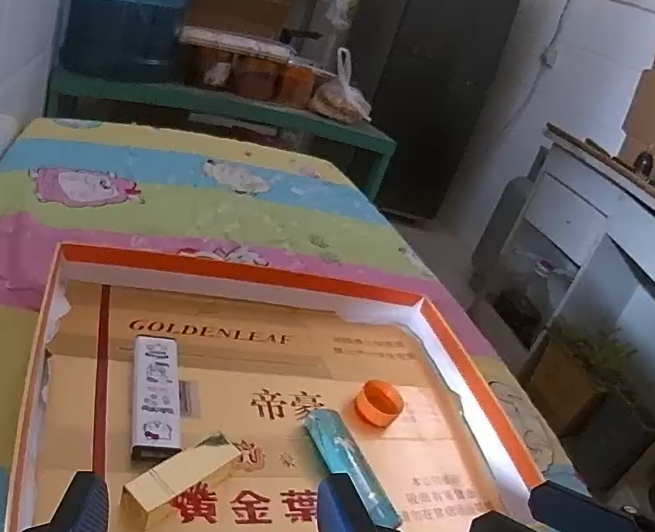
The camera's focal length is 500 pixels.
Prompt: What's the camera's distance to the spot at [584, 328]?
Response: About 145.3 centimeters.

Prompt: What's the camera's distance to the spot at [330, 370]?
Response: About 33.8 centimeters.

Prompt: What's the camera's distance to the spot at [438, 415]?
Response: About 34.2 centimeters.

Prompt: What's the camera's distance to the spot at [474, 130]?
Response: About 248.3 centimeters.

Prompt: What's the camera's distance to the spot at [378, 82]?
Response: About 206.9 centimeters.

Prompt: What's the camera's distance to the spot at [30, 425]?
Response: About 19.1 centimeters.

